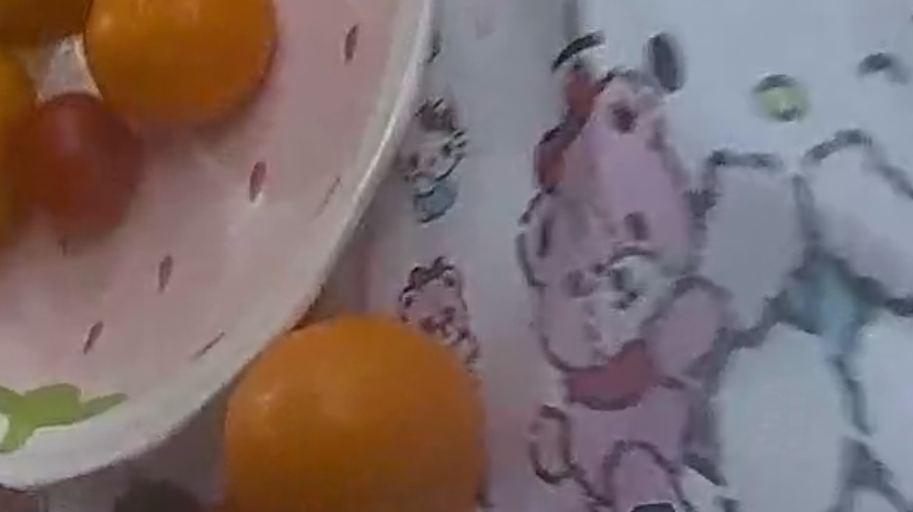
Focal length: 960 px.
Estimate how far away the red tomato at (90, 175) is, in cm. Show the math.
Physical size ~ 3.3 cm
Opposite edges: (27, 118), (128, 209)
Size in the image = sqrt((128 - 27)**2 + (209 - 118)**2) = 136 px
Distance from the camera = focal length * physical size / size in the image = 960 * 3.3 / 136 = 23.3 cm
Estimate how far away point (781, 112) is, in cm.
13.8
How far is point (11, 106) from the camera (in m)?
0.221
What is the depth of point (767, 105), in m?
0.139
